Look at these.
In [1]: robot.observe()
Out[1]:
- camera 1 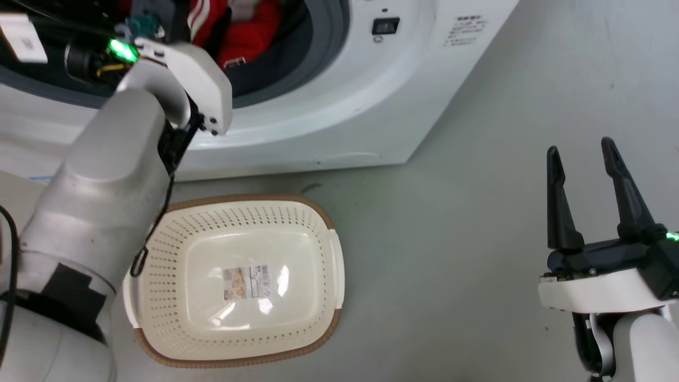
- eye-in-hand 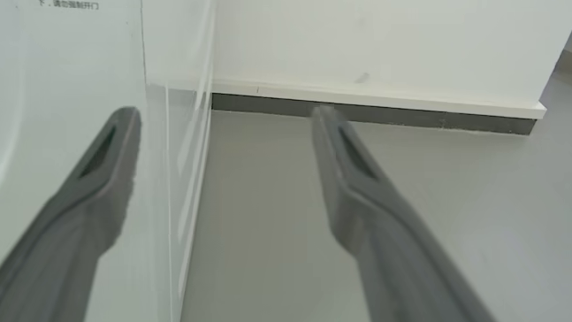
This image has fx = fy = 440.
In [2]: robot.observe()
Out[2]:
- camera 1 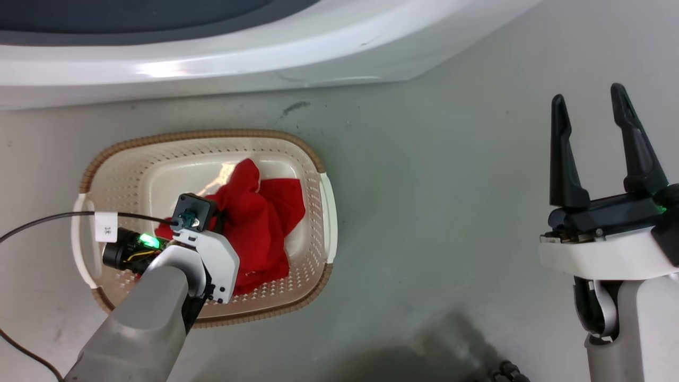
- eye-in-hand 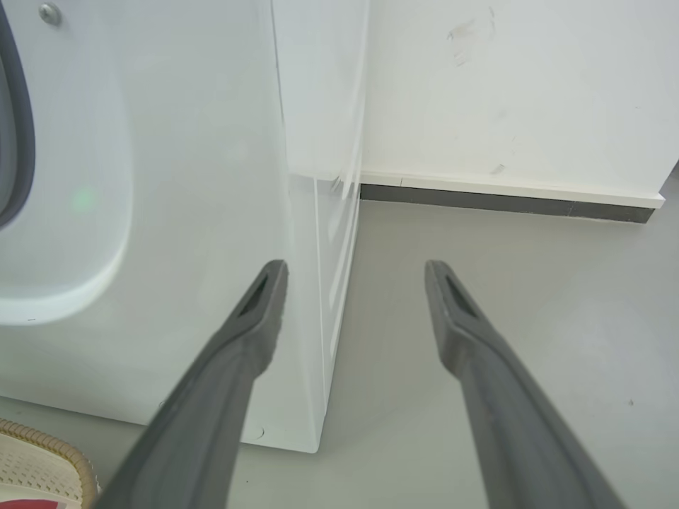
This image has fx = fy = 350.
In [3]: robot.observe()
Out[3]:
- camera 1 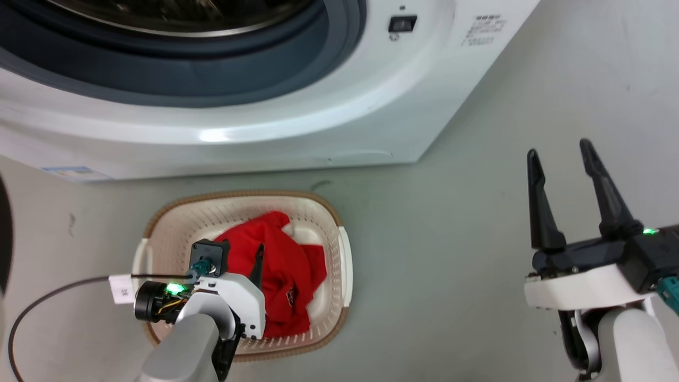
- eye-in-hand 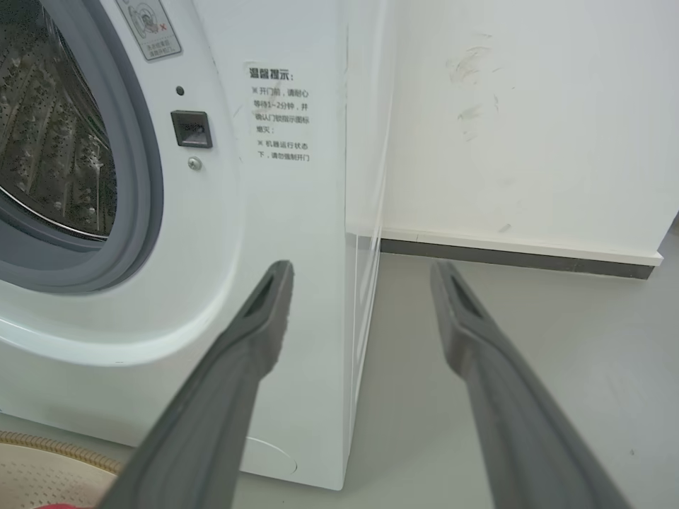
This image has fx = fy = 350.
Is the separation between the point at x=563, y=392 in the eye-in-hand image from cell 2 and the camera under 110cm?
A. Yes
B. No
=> A
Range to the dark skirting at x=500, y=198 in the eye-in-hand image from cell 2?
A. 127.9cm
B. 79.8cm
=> B
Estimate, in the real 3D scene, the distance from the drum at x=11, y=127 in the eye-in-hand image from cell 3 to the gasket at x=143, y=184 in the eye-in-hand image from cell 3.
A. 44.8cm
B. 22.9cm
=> A
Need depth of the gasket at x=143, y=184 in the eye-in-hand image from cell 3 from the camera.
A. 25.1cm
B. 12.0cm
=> A
